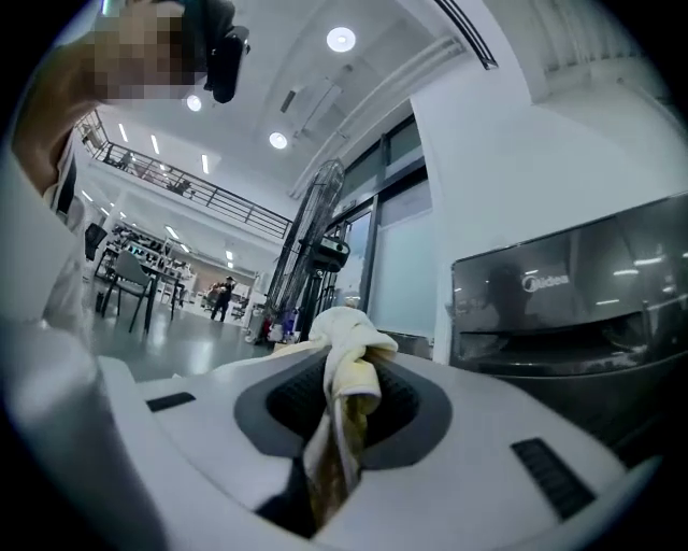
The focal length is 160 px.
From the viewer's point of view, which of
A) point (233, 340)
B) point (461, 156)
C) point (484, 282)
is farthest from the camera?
point (233, 340)

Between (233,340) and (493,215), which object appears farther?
(233,340)

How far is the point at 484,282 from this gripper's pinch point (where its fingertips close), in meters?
0.18

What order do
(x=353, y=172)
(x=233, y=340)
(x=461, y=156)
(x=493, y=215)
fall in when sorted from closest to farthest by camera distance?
(x=493, y=215) < (x=461, y=156) < (x=233, y=340) < (x=353, y=172)

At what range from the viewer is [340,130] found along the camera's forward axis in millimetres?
3377

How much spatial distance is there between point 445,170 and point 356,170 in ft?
10.30

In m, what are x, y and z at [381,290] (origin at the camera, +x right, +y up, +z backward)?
(0.391, -0.228, -1.787)

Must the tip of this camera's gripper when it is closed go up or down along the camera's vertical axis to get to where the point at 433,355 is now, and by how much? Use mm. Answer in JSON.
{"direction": "down", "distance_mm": 431}

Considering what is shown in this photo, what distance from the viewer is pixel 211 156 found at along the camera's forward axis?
350.8cm

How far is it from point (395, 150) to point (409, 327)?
3134 millimetres

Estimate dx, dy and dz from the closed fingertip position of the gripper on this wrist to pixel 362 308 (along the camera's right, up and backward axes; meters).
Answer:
(0.194, -0.380, -1.679)

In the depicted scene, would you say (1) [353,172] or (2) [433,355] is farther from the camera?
(1) [353,172]

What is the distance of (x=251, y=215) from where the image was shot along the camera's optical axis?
4.76 m

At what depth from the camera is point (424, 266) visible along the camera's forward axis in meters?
1.44

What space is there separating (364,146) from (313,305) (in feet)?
13.89

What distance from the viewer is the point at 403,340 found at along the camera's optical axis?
53.59 inches

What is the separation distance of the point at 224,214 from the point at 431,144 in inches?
211.83

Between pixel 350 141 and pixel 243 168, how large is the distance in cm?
353.5

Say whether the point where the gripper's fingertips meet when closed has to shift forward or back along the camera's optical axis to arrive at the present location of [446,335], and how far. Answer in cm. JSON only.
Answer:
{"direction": "forward", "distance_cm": 67.3}

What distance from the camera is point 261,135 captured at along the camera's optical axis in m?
3.51

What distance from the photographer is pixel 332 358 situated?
0.09 m

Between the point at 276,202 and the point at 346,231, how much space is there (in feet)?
12.78

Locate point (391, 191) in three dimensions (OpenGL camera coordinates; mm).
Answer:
(663, 1141, -2181)

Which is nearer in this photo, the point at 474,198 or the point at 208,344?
the point at 474,198

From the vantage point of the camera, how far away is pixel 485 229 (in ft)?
2.56

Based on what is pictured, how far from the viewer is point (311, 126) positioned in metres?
3.43

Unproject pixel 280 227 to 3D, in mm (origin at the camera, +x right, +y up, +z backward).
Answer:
(-2324, 1479, -5391)
